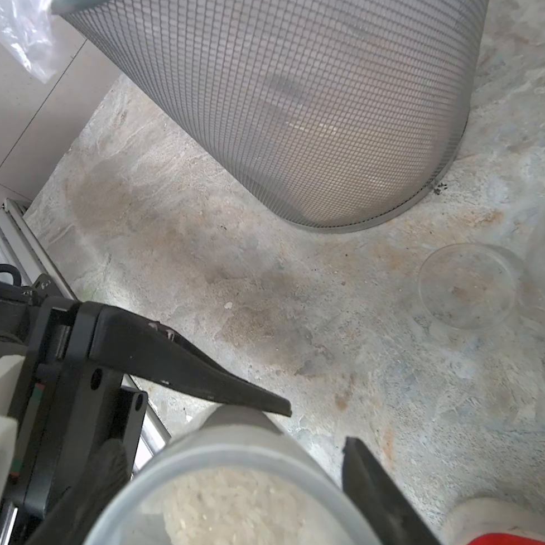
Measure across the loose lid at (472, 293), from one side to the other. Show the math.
True size ~ 6.4 cm
Edge pixels: (472, 242), (472, 329)
Size in pixels = 329 - 242 = 87 px
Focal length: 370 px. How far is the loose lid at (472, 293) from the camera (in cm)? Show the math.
Depth = focal length * true size / size in pixels = 370 * 6.4 / 87 = 27.2 cm
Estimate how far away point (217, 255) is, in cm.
42.1
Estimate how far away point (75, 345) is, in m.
0.151
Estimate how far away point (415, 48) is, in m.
0.193
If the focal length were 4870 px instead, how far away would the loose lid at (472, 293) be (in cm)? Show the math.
Depth = focal length * true size / size in pixels = 4870 * 6.4 / 87 = 358.3 cm
